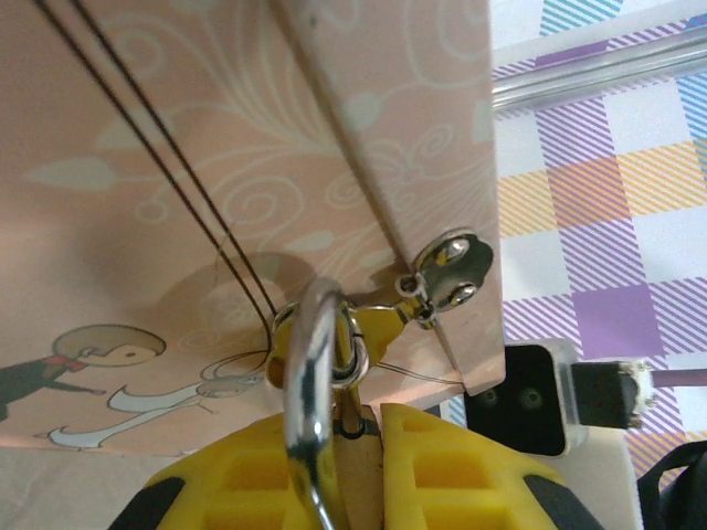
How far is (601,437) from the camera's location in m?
0.160

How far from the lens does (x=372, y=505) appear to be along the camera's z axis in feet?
0.241

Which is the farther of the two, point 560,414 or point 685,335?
point 685,335

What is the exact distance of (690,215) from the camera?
0.540 m

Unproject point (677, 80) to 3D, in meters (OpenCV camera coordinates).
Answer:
(0.443, -0.250, 0.575)

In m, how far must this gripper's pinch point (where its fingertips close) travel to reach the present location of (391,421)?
0.015

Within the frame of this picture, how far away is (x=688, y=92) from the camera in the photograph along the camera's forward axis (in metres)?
0.568

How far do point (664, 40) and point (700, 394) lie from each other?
1.466 ft

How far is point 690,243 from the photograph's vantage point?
53.3cm

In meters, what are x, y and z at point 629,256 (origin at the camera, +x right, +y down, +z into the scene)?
(0.362, -0.013, 0.552)

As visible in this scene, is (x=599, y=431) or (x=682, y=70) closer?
(x=599, y=431)

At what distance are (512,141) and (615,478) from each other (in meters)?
0.557

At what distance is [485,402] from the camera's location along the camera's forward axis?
178 mm

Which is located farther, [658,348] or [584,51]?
[584,51]

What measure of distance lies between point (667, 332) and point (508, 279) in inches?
7.62

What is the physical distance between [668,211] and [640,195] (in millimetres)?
38

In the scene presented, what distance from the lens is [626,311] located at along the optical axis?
0.540m

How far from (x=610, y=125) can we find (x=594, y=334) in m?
0.287

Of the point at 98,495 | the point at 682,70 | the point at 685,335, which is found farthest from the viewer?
the point at 682,70

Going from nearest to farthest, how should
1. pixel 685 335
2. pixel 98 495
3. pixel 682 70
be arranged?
pixel 98 495 → pixel 685 335 → pixel 682 70

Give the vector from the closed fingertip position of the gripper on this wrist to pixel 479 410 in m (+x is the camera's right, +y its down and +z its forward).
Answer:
(0.054, 0.024, 0.086)

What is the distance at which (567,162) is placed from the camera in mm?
598

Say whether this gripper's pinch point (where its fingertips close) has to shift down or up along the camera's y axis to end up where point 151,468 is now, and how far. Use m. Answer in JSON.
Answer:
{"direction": "down", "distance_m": 0.047}

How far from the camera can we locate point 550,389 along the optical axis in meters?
0.161

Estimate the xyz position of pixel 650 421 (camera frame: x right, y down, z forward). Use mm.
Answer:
(359, 183, 508)

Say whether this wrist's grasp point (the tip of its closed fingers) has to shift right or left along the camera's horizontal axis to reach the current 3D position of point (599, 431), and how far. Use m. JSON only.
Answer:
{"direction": "right", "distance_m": 0.093}

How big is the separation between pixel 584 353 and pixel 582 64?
1.276 feet
